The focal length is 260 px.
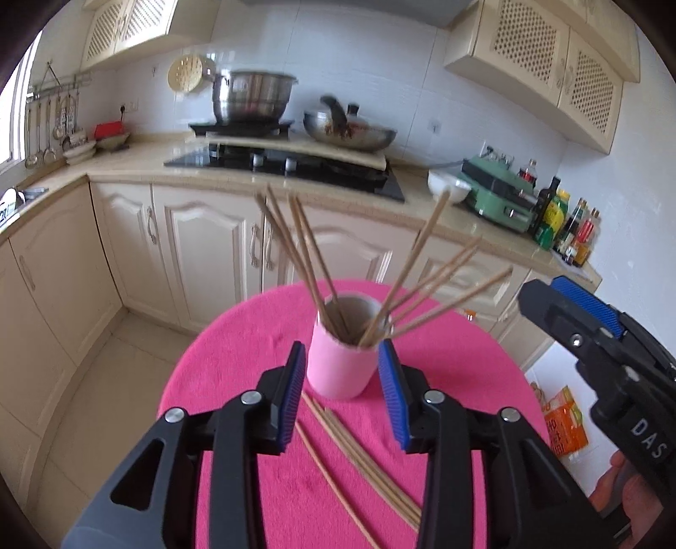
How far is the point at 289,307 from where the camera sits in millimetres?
404

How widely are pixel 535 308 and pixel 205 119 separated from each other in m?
1.41

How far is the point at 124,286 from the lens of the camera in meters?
0.91

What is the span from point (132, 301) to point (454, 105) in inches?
67.94

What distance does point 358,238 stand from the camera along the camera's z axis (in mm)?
665

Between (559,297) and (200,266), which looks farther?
(200,266)

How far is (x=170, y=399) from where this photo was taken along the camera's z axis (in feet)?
0.78

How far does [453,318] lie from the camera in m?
0.46

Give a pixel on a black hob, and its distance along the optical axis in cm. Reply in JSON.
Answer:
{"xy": [287, 164], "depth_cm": 65.8}

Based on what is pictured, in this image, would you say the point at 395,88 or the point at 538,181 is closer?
the point at 395,88

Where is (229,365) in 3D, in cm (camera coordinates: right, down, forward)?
(-14.2, 10.6, 29.8)

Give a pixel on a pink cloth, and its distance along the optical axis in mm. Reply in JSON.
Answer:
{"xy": [236, 359], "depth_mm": 309}

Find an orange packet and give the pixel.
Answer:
[564,426]

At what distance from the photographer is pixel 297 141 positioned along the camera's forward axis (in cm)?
72.8

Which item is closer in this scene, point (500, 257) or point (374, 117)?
point (500, 257)

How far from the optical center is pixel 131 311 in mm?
1043

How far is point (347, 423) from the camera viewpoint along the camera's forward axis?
273 millimetres

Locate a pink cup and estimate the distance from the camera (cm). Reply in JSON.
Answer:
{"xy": [340, 367], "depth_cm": 25.2}

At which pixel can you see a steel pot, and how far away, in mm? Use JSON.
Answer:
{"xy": [252, 94], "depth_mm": 610}

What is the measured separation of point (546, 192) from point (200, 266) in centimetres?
129.9

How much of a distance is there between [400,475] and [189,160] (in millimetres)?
960

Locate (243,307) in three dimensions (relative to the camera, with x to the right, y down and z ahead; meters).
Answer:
(-0.150, 0.038, 0.382)
